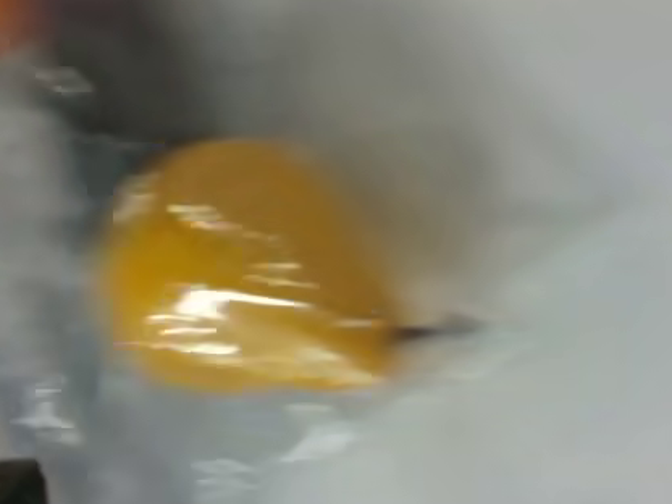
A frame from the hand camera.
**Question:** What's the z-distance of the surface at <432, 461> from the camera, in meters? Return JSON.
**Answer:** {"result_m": 0.294}

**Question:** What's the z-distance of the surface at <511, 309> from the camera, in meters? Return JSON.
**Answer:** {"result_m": 0.267}

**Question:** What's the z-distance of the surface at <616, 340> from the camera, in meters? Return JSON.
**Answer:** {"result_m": 0.252}

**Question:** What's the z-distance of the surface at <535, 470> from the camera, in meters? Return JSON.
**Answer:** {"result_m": 0.274}

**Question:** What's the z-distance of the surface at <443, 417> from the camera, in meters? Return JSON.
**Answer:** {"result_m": 0.289}

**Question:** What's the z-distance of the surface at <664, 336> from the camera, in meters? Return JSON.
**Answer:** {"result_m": 0.244}

